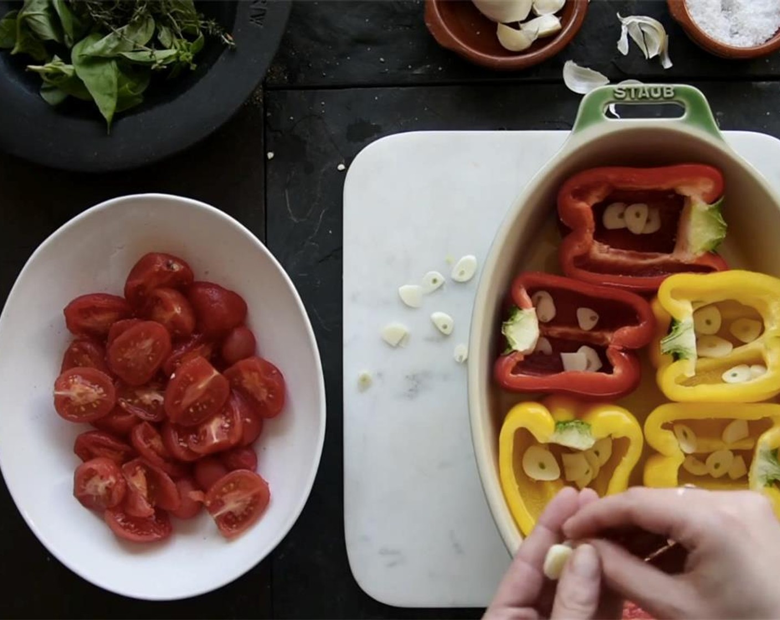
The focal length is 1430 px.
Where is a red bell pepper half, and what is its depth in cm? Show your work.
Location: (659, 213)
Edge pixels: (565, 236), (720, 213)
Size in pixels = sqrt((720 - 565)^2 + (236 - 213)^2) = 157 px
Real size ≈ 9.0 cm
Depth = focal length * real size / size in pixels = 1430 * 9.0 / 157 = 82.0 cm
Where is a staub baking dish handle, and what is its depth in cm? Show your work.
Location: (646, 97)
Edge pixels: (579, 104), (711, 109)
Size in pixels = sqrt((711 - 579)^2 + (109 - 104)^2) = 132 px
Real size ≈ 7.3 cm
Depth = focal length * real size / size in pixels = 1430 * 7.3 / 132 = 79.1 cm
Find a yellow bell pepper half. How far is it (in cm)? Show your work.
Location: (561, 440)
Edge pixels: (500, 474), (637, 423)
Size in pixels = sqrt((637 - 500)^2 + (474 - 423)^2) = 146 px
Real size ≈ 8.2 cm
Depth = focal length * real size / size in pixels = 1430 * 8.2 / 146 = 80.3 cm
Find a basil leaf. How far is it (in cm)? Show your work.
Location: (97, 76)
Edge pixels: (82, 39), (110, 128)
Size in pixels = sqrt((110 - 82)^2 + (128 - 39)^2) = 93 px
Real size ≈ 5.5 cm
Depth = focal length * real size / size in pixels = 1430 * 5.5 / 93 = 84.6 cm
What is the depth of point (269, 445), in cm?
86.8
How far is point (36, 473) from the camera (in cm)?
85.6
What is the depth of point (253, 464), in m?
0.86
